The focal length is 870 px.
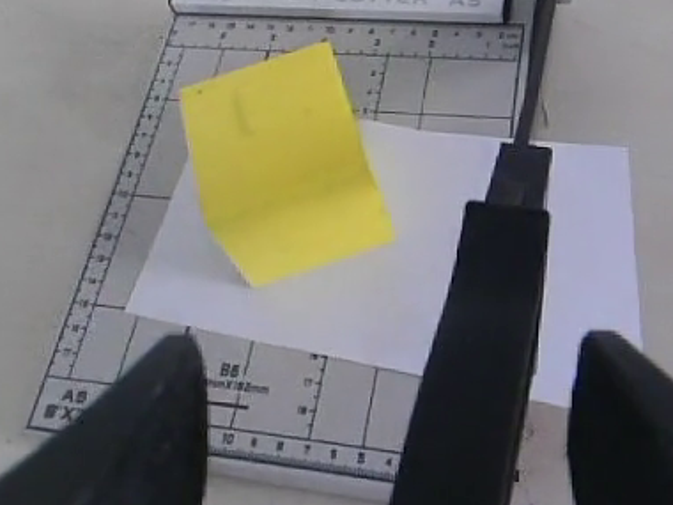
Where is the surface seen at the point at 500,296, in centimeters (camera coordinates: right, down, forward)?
(3.3, 0.9, 17.6)

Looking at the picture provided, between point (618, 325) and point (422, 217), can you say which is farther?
point (422, 217)

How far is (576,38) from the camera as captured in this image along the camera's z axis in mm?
410

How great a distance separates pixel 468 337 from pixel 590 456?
2.28 inches

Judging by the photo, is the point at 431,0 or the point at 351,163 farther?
the point at 431,0

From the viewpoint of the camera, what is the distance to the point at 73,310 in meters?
0.364

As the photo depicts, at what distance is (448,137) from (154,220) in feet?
0.421

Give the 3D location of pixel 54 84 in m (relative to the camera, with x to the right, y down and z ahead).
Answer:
(-0.150, -0.090, 0.471)

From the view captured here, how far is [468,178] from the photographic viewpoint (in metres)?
0.348

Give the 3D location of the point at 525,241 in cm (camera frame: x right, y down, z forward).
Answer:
(4.1, -0.2, 18.9)

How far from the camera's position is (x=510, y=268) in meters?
0.182

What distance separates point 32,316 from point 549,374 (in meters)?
0.236

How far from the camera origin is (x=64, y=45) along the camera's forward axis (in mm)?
482

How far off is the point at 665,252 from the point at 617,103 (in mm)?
76

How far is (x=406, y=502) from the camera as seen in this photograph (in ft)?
0.468

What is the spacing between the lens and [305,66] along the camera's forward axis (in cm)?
31.7

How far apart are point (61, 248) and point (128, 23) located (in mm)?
135

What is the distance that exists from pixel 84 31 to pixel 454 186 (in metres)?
0.249

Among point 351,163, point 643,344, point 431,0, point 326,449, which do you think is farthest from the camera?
point 431,0

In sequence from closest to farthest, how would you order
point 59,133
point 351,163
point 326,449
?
point 351,163 < point 326,449 < point 59,133

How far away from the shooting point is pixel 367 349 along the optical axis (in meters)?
0.329

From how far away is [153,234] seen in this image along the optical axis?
371mm

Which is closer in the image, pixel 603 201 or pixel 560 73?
pixel 603 201
